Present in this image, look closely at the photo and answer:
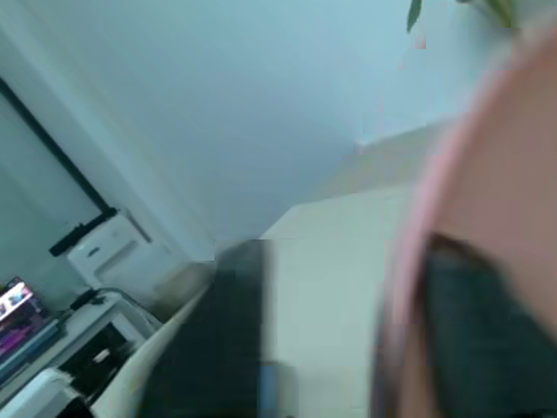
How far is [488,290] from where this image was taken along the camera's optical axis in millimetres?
75

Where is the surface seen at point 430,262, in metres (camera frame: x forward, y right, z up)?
(0.084, 0.025, -0.009)

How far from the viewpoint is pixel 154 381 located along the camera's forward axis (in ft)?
0.227

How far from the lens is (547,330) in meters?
0.071

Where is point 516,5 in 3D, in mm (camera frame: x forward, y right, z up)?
(675, 312, 267)

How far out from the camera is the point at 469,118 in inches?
3.90

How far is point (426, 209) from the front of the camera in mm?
92

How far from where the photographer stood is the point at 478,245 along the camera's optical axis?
100 millimetres

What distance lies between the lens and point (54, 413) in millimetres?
274

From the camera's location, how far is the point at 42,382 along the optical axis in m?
0.282

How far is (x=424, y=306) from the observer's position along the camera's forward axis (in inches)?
3.24
